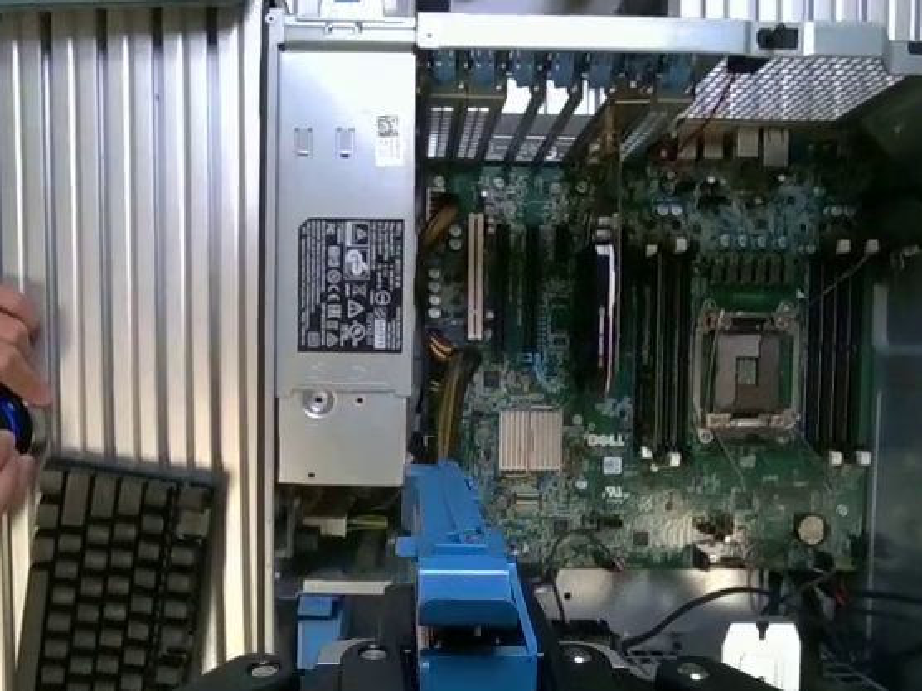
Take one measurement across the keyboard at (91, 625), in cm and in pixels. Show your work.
Real size ≈ 12.3 cm
Opposite edges: (23, 618), (199, 638)
Apparent size = √((199 - 23)² + (638 - 618)²) = 177 px
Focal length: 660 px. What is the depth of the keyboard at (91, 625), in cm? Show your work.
Distance = focal length × real size / apparent size = 660 × 12.3 / 177 = 45.9 cm
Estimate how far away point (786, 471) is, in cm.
46.9
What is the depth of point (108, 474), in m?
0.46
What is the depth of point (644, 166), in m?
0.46
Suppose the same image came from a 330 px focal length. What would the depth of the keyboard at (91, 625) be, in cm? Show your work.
Distance = focal length × real size / apparent size = 330 × 12.3 / 177 = 22.9 cm
